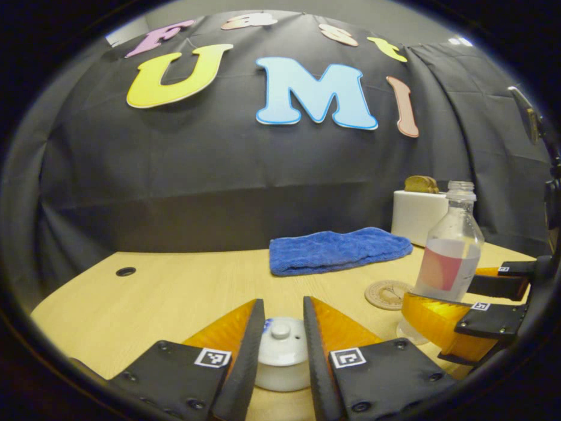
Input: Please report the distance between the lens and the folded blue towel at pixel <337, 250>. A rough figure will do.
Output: 41cm or so.
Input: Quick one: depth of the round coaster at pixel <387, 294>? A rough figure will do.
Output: It's about 25cm away.
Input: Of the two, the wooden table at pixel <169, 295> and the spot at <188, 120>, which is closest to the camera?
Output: Pretty sure it's the wooden table at pixel <169, 295>.
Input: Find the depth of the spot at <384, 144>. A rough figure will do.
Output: I'd say 53cm.
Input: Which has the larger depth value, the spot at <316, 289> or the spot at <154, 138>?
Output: The farther one is the spot at <154, 138>.
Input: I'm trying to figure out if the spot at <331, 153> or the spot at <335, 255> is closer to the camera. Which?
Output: The spot at <335, 255> sits closer.
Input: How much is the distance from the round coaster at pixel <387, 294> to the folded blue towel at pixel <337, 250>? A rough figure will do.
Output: Around 17cm.
